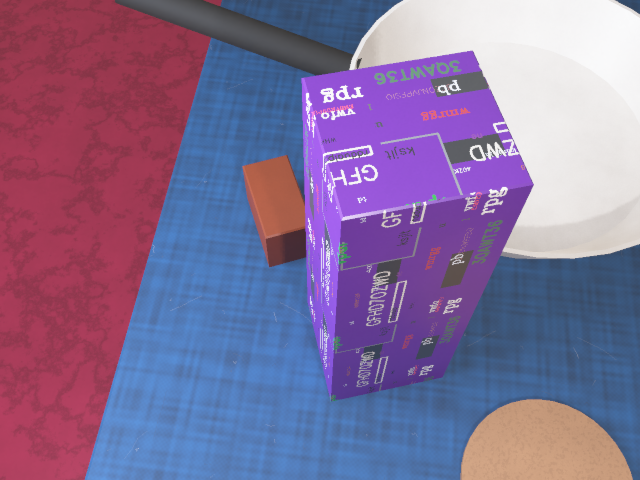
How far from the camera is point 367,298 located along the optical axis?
0.28 metres

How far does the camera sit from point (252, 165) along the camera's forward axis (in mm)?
435

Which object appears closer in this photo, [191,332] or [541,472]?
[541,472]

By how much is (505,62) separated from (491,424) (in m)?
0.28

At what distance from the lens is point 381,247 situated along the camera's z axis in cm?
24.9

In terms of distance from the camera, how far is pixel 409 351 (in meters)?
0.35

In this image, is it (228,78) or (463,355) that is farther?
(228,78)

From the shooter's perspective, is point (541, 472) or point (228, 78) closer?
point (541, 472)

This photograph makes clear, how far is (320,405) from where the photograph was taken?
39.7 cm

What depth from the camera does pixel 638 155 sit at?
482 mm

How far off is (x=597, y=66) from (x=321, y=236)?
33.4 centimetres

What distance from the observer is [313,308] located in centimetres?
39.4

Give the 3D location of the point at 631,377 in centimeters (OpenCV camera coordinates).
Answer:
(18.2, 8.0, 40.6)

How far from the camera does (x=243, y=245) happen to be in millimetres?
449

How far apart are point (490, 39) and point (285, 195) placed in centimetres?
22.8

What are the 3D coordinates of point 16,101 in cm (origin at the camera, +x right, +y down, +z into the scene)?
(-72.9, -33.3, 166.6)

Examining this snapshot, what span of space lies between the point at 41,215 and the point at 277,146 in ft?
3.83
